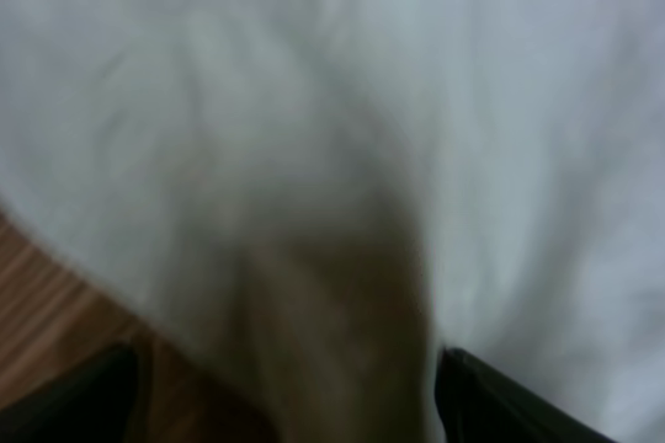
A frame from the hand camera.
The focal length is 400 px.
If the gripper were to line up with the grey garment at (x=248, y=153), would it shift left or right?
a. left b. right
a

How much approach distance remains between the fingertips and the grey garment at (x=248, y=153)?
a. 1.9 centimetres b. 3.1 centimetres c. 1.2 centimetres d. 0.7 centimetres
b

